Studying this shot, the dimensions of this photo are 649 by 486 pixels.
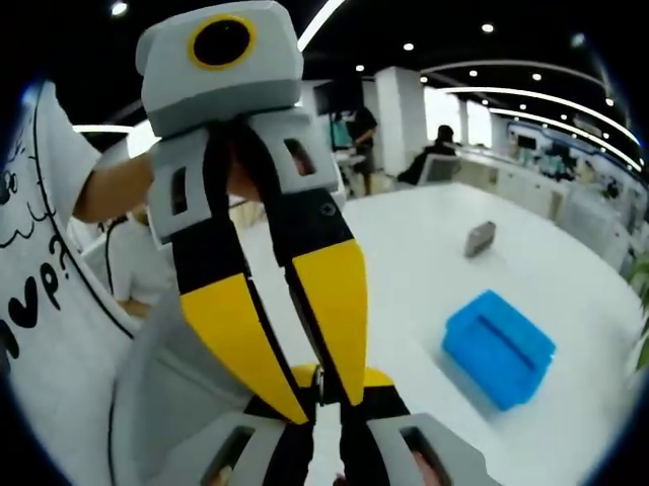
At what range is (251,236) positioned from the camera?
0.68m

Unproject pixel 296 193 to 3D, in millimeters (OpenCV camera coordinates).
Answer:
(-10, -22, 70)

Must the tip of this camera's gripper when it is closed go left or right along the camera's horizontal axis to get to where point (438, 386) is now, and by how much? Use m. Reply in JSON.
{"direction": "right", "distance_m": 0.143}

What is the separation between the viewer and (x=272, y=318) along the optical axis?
36.5 centimetres

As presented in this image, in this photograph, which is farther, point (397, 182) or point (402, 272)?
point (397, 182)

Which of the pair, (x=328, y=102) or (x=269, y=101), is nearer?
(x=269, y=101)

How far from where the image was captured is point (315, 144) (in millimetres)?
79

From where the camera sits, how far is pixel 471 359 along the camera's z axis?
211mm

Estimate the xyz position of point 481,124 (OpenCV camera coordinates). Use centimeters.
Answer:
(399.2, -349.2, 365.6)

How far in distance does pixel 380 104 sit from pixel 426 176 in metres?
2.77

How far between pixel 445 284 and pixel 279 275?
35.6 cm

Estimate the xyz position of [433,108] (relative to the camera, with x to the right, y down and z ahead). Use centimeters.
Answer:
(243.3, -343.1, 358.2)

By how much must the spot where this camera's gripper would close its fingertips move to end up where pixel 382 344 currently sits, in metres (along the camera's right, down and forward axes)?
(0.079, 0.067, 0.169)

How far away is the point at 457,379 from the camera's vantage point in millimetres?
219

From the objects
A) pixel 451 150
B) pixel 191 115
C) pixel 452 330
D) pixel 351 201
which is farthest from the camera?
pixel 451 150

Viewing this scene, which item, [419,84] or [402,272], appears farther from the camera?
[419,84]

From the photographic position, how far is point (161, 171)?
6.6 cm

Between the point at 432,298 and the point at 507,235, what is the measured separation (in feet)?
1.41

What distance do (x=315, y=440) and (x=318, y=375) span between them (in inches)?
7.36

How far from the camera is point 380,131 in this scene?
11.593ft

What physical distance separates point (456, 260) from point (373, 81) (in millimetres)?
4588

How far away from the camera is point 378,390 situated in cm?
7.4

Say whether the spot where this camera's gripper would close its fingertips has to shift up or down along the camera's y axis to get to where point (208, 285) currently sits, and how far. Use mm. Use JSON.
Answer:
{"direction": "up", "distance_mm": 54}

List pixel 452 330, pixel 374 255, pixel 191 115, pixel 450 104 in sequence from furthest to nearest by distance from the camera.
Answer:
pixel 450 104 > pixel 374 255 > pixel 452 330 > pixel 191 115

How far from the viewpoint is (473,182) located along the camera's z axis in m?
2.65

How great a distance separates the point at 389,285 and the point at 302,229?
0.37 m

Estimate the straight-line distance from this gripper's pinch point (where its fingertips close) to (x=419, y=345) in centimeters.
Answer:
21.6
